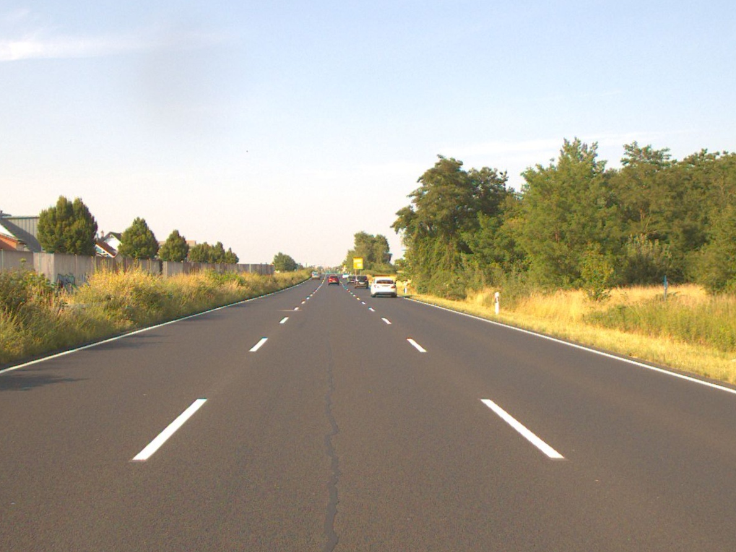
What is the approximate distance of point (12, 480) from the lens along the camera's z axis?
746cm

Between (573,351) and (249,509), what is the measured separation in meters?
14.9

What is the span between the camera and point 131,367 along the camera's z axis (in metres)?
16.6

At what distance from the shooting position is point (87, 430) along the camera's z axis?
984 cm

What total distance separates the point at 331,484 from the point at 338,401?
476 centimetres

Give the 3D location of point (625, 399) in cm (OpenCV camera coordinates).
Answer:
(327, 150, 1277)

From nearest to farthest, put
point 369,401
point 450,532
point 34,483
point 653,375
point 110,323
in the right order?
1. point 450,532
2. point 34,483
3. point 369,401
4. point 653,375
5. point 110,323

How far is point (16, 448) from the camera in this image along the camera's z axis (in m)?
8.78

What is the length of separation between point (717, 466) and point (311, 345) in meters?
14.1

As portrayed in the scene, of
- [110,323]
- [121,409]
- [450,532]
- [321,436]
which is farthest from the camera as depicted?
[110,323]

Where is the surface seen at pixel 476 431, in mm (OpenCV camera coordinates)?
(1079, 1470, 9913)

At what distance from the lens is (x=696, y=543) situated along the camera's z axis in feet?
19.4

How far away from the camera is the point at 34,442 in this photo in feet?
29.9

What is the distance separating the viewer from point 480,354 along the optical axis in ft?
64.8

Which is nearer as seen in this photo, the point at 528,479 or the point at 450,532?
the point at 450,532

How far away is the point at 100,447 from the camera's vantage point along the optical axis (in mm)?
8902

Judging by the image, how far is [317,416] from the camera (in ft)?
35.5

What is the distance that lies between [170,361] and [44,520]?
11.4 meters

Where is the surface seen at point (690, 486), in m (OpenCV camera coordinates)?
(2.40, 1.49, 7.49)

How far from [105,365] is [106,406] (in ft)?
16.6

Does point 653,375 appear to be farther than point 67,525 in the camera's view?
Yes

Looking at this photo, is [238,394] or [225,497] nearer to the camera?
[225,497]

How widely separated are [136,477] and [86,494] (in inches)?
22.3
